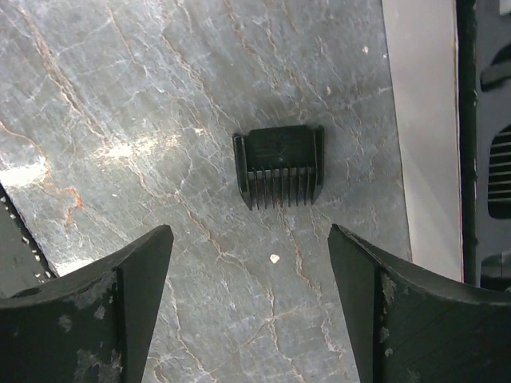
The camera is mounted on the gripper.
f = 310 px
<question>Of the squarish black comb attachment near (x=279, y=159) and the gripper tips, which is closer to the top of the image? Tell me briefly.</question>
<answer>The squarish black comb attachment near (x=279, y=159) is nearer the top of the image than the gripper tips.</answer>
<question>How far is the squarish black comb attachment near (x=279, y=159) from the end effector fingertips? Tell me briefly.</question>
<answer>Around 49 millimetres, I'd say.</answer>
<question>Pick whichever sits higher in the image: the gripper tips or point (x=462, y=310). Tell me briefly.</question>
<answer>In the image, the gripper tips appear higher than point (x=462, y=310).</answer>
